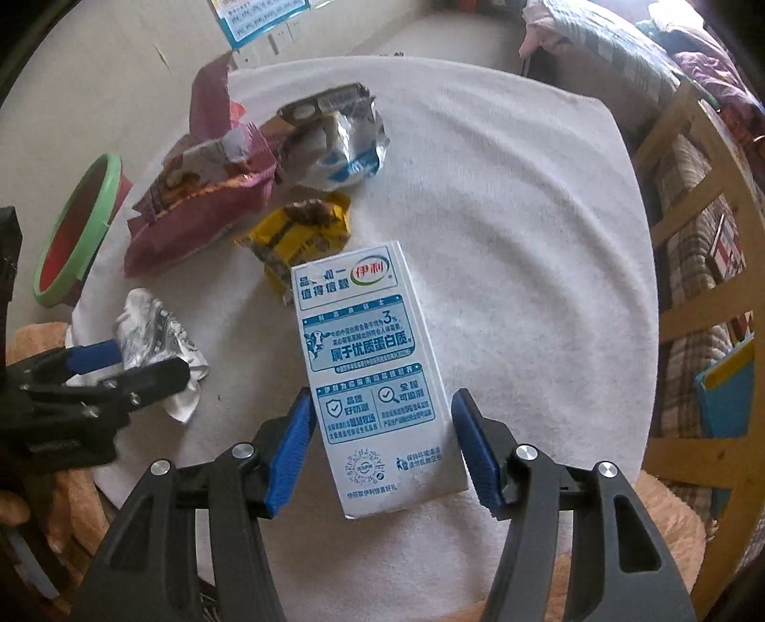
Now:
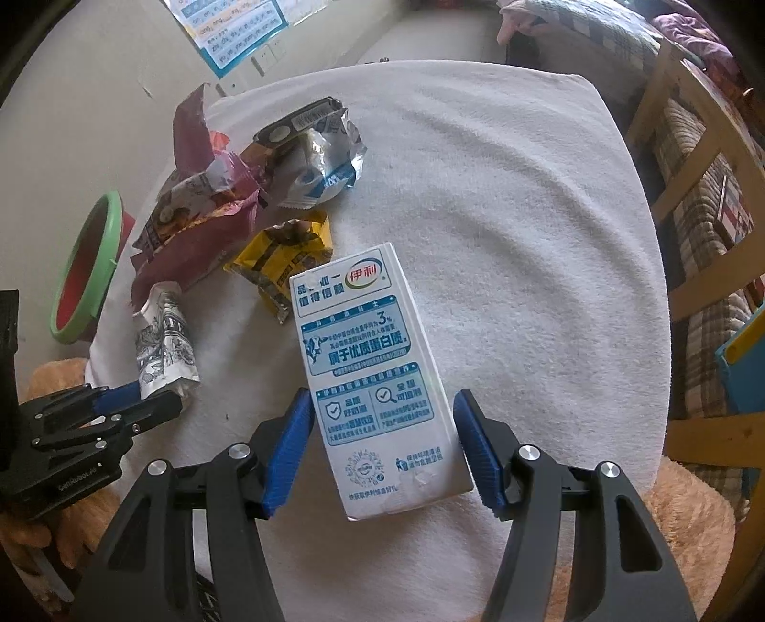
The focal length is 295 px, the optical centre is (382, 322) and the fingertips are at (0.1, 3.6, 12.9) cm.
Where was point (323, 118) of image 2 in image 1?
[350, 103]
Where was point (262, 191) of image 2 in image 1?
[279, 167]
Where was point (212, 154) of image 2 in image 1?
[229, 123]
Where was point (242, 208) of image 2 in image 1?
[259, 182]
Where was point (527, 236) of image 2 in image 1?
[538, 248]
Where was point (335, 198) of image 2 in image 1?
[356, 185]
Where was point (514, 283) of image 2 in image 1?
[522, 291]
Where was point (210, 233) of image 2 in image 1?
[220, 203]
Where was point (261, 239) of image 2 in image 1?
[279, 216]
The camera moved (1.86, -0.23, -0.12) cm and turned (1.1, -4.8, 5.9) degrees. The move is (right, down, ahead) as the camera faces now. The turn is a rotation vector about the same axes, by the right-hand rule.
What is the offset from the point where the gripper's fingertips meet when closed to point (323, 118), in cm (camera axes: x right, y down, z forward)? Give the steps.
Same point in image 1: (350, 103)
Lens distortion: large, but it has little effect on this depth
With the camera's turn undone = (350, 103) rotated by (-1.1, 4.8, -5.9) degrees = (354, 117)
Shift in x = 354 − 323 = 31 px
Pixels from centre = 354 − 382 = -28 px
Depth = (focal length × move right − pixels from centre × move ahead) / shift = (295 × 1.86 − (-28) × (-0.12)) / 31 = (548.7 − 3.36) / 31 = 545.34 / 31 = 17.6 cm
Right of the camera ≈ -4.4 cm
Down from the camera ≈ -15.1 cm
From the fingertips = (right, down, depth) − fingertips = (-4.4, -15.1, 17.6) − (0.1, 3.6, 12.9) = (-4.5, -18.7, 4.7) cm
Between the fingers? no
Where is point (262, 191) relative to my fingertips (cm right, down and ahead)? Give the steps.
Same point in image 1: (279, 167)
Lens distortion: large, but it has little effect on this depth
With the camera's turn undone = (279, 167) rotated by (-1.1, 4.8, -5.9) degrees = (292, 188)
Shift in x = 292 − 262 = 30 px
Pixels from centre = 292 − 382 = -90 px
Depth = (focal length × move right − pixels from centre × move ahead) / shift = (295 × 1.86 − (-90) × (-0.12)) / 30 = (548.7 − 10.8) / 30 = 537.9 / 30 = 17.9 cm
Right of the camera ≈ -8.4 cm
Down from the camera ≈ -9.2 cm
From the fingertips = (right, down, depth) − fingertips = (-8.4, -9.2, 17.9) − (0.1, 3.6, 12.9) = (-8.5, -12.8, 5.0) cm
Between the fingers? no
